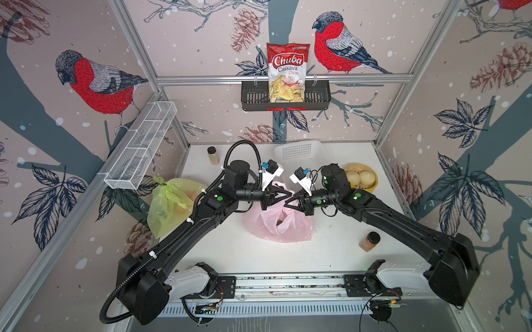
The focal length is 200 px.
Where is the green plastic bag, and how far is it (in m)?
(171, 204), 0.817 m
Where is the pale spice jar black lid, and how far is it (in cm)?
(213, 158), 109.2 cm
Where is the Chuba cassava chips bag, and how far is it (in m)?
(286, 62), 0.864 m
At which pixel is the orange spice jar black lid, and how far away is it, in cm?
(367, 244), 78.9 cm
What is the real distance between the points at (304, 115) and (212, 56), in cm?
56.8
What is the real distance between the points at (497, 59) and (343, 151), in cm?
70.9
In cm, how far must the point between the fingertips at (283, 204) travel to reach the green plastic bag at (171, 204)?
46.2
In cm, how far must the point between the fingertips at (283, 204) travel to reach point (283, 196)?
4.6
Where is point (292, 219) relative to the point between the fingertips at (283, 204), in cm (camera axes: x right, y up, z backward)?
2.9, -4.4, 2.6
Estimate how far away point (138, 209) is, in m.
0.847
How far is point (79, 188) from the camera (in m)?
0.597
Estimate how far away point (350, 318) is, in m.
0.680
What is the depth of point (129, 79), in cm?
81.2
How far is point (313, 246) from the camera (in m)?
0.849
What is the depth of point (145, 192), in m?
0.893
